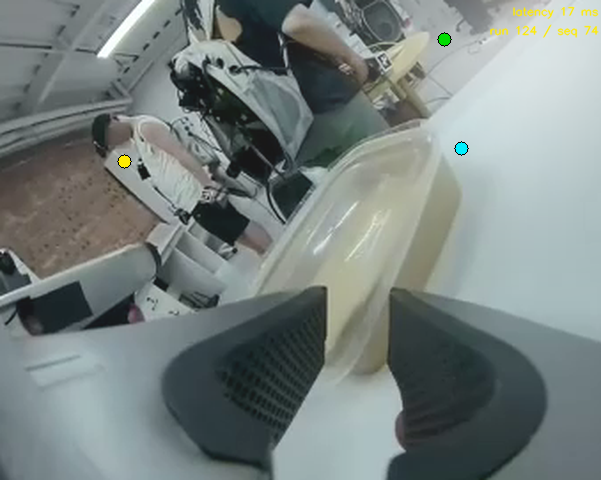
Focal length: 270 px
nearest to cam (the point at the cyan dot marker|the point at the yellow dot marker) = point at the cyan dot marker
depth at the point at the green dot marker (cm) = 251.4
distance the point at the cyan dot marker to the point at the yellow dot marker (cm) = 377.0
